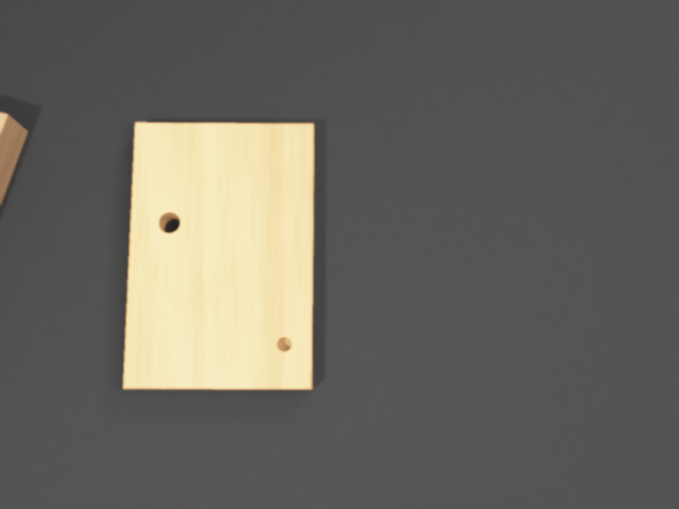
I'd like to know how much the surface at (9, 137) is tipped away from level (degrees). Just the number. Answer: 90
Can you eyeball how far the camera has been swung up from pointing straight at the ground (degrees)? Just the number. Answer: 9
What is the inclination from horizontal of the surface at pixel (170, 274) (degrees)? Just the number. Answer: 0
